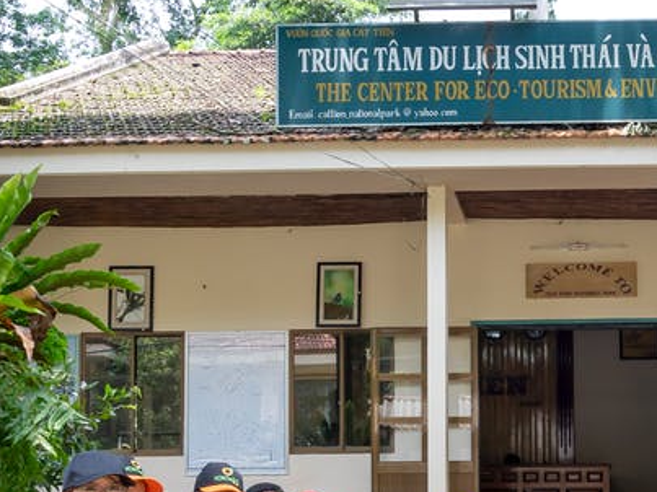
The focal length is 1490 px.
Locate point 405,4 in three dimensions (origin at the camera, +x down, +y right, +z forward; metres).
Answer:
(-1.86, 0.60, 11.67)

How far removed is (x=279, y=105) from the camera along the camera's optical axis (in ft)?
38.2

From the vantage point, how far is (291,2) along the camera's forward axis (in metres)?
27.3

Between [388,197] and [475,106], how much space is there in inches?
66.3

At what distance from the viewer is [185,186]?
1228 centimetres

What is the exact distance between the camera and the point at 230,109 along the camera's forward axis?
12958 millimetres

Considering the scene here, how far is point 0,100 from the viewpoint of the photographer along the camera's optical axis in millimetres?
14070

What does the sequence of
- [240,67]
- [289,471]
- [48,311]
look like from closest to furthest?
1. [48,311]
2. [289,471]
3. [240,67]

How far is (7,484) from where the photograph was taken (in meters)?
8.30

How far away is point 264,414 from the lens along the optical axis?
13407 mm

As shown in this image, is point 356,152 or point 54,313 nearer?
point 54,313

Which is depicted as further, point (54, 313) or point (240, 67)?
point (240, 67)

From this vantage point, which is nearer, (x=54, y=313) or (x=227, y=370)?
(x=54, y=313)

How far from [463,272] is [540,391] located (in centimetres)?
240

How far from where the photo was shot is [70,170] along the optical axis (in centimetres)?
1160

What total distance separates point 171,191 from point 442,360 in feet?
8.72

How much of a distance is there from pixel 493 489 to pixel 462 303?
6.15 ft

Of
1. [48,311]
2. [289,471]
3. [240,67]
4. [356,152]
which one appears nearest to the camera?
[48,311]

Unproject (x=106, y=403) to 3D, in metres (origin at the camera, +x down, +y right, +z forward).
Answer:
(1.06, -1.46, 10.27)

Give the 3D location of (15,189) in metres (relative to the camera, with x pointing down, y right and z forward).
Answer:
(-0.23, -1.33, 6.76)

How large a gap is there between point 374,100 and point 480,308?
102 inches

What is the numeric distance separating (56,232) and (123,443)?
200 cm

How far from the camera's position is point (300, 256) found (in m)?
13.5
